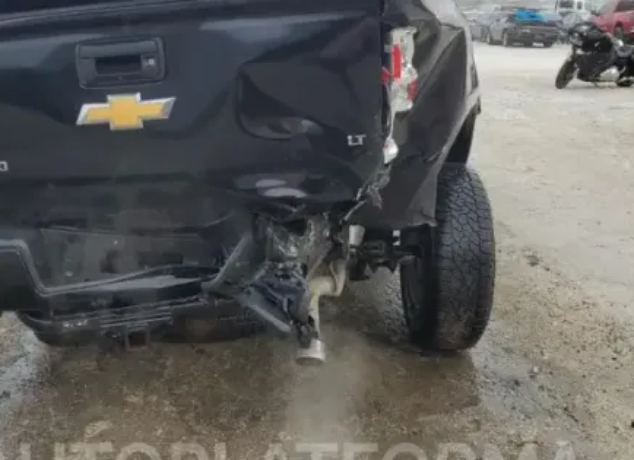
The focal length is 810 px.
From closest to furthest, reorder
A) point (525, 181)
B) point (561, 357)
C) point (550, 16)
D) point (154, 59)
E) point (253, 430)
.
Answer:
point (154, 59)
point (253, 430)
point (561, 357)
point (525, 181)
point (550, 16)

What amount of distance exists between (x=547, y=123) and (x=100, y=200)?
28.1 ft

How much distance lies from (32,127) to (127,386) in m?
1.36

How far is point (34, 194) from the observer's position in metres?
2.54

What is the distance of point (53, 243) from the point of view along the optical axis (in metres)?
2.60

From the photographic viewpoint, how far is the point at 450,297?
3.34m

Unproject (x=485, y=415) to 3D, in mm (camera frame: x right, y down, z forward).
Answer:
(644, 706, 3191)

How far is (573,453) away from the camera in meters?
2.95

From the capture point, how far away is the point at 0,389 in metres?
3.38

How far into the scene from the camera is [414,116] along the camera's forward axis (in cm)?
269

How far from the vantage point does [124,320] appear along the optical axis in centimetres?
253

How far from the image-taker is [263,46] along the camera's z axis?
236cm

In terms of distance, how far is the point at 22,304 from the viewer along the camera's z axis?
2511 mm

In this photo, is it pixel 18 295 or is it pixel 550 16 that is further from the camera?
pixel 550 16

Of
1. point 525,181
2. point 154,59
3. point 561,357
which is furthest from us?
point 525,181

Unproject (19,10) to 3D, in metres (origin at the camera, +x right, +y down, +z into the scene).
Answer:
(-0.92, -0.68, 2.43)

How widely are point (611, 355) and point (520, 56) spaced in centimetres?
2120

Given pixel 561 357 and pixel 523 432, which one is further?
pixel 561 357

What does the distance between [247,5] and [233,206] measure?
2.09 ft

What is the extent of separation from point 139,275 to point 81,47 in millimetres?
737

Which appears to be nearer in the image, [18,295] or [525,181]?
[18,295]

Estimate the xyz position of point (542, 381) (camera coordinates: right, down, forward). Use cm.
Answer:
(94, 63, 347)

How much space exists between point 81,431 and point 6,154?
115cm
